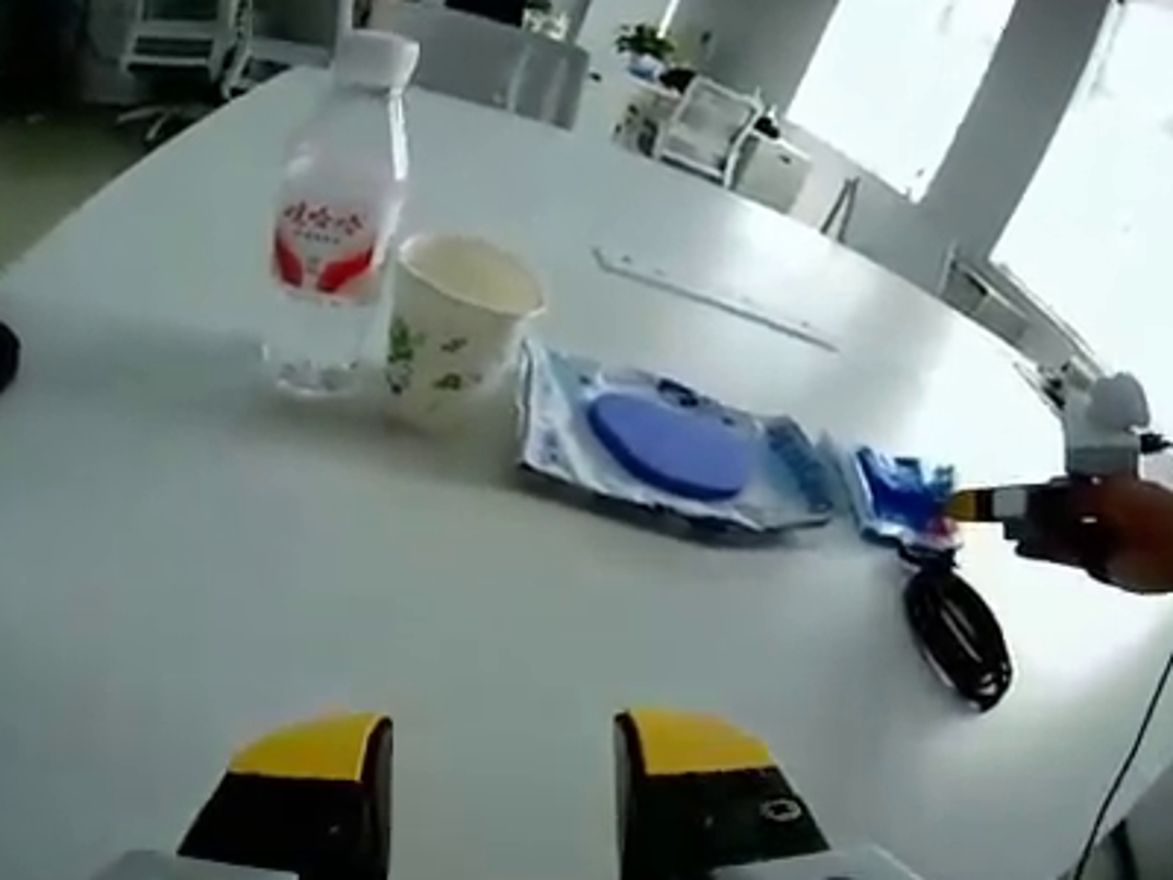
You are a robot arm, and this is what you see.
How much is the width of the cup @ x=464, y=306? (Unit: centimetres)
6.1cm.
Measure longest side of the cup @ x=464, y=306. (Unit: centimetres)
9.3cm.
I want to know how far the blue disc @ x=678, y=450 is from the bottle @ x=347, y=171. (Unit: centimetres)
22.8cm.
